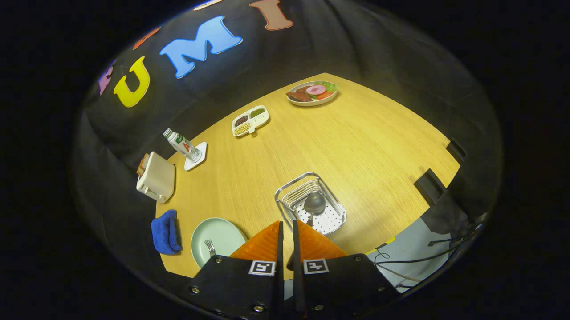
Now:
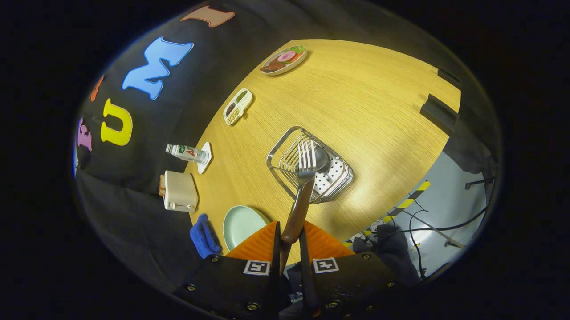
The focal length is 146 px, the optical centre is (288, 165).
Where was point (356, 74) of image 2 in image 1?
[372, 134]
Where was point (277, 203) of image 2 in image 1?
[259, 229]
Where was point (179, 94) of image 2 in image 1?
[201, 83]
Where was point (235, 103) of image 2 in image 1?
[248, 117]
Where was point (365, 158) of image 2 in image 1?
[355, 211]
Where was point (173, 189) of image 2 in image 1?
[153, 173]
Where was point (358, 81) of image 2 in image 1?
[372, 141]
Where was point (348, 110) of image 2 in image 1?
[354, 166]
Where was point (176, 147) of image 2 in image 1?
[175, 135]
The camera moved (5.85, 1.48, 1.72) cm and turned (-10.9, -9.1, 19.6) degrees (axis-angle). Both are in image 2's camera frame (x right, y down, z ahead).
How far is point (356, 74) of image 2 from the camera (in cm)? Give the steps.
Same point in image 1: (372, 134)
Lens distortion: too large to triangulate
Depth by eye ≈ 25.3 cm
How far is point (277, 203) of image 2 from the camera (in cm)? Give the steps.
Same point in image 1: (259, 229)
Lens distortion: too large to triangulate
Depth by eye ≈ 31.3 cm
